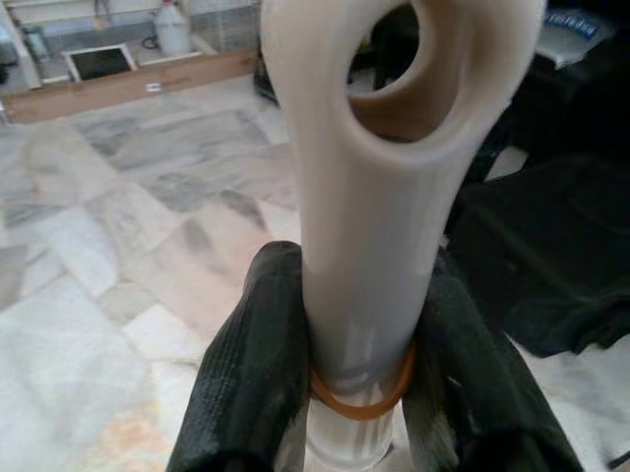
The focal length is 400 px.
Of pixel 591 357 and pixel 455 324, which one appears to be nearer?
pixel 455 324

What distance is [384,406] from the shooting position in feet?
0.25

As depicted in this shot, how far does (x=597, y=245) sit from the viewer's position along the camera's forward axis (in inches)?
32.80

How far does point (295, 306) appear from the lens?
67mm

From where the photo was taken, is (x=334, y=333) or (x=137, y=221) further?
(x=137, y=221)

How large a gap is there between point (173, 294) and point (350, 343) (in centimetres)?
96.2

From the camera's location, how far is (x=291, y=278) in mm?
71

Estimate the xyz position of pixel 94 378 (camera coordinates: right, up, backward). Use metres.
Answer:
(-0.459, -0.293, -0.815)

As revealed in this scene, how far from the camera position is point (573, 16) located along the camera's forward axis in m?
0.96

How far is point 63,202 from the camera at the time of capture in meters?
1.14

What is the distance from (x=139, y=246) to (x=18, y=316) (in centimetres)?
29.7

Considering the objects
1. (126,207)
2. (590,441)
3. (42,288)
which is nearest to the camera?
(590,441)

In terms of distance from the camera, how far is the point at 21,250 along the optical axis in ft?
3.33

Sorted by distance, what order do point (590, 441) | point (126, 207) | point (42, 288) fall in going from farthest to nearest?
point (126, 207), point (42, 288), point (590, 441)

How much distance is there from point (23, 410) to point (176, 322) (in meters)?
0.32

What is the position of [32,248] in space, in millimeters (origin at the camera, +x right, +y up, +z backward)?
(-731, -34, -1021)

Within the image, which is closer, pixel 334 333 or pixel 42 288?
pixel 334 333

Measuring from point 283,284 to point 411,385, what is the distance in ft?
0.10

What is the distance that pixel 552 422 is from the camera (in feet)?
0.20

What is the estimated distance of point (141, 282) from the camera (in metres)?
0.97

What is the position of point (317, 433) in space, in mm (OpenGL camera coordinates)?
(0, -42, -85)

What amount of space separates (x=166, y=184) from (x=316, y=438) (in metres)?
1.24

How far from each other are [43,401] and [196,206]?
589 millimetres
